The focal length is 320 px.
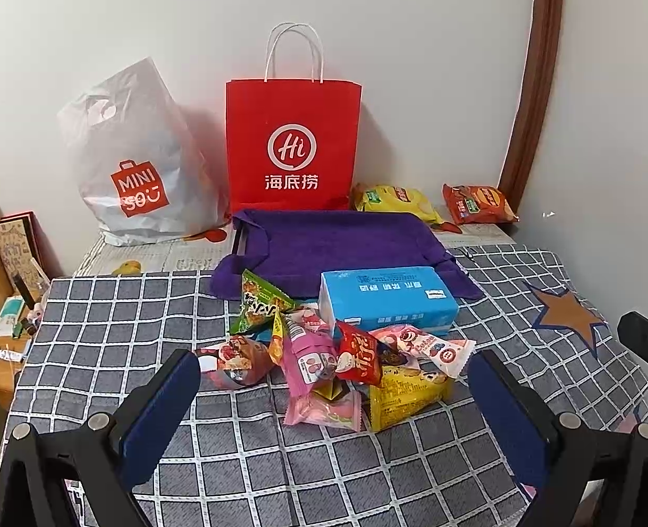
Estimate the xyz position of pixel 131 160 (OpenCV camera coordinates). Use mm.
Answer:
(-309, -163, 429)

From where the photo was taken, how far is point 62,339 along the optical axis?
314mm

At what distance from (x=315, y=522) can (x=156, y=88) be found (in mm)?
568

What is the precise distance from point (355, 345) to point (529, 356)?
0.827ft

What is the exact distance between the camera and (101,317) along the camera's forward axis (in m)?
0.362

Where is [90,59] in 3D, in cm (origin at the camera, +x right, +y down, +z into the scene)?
(-46.6, -39.9, 41.3)

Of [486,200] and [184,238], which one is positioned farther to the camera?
[486,200]

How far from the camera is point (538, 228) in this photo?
2.243 feet

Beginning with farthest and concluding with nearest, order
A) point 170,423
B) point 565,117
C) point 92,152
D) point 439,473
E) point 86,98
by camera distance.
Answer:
point 565,117
point 92,152
point 86,98
point 439,473
point 170,423

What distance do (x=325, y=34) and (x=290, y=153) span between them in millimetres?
251

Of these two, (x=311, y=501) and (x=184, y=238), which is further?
(x=184, y=238)

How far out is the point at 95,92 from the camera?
0.330 metres

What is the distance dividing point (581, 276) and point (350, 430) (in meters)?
0.628

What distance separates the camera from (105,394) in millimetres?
272

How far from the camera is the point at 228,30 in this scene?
460 millimetres

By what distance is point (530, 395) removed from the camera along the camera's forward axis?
72 millimetres

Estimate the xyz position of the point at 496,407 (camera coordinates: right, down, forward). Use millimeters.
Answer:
(51, 43, 80)

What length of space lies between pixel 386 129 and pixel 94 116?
0.563 m

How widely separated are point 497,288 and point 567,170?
0.380 meters

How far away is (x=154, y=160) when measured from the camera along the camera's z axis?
44.2 cm

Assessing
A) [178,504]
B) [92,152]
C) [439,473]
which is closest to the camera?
[178,504]

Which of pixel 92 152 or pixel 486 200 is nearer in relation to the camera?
pixel 92 152

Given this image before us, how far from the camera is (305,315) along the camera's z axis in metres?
0.374
